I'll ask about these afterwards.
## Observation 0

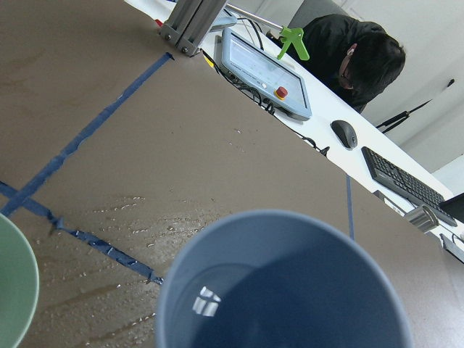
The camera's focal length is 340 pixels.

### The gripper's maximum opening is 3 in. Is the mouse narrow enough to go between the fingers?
Yes.

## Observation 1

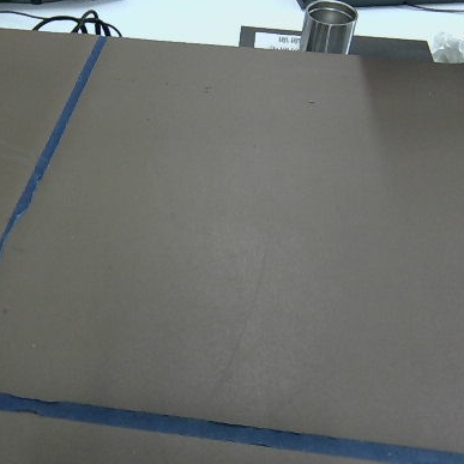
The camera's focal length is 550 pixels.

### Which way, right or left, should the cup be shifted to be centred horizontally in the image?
left

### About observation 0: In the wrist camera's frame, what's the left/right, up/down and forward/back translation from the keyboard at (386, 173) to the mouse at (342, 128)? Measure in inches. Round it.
left: 5, up: 5, back: 0

